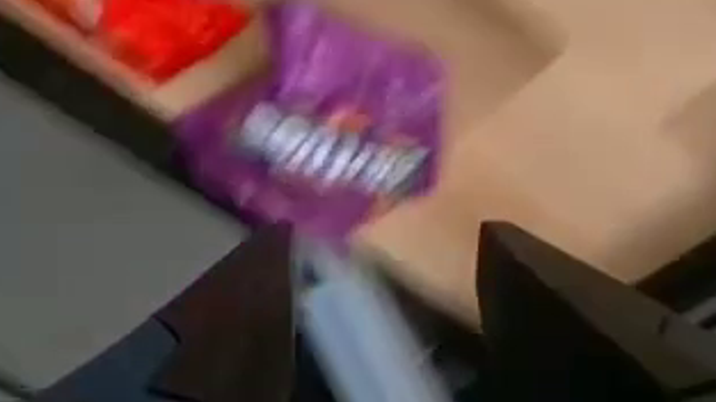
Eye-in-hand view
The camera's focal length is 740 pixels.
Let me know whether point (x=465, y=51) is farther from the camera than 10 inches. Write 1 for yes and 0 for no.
0

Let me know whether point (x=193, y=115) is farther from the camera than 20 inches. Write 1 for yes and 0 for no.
0

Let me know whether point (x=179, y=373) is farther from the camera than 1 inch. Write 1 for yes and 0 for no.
1

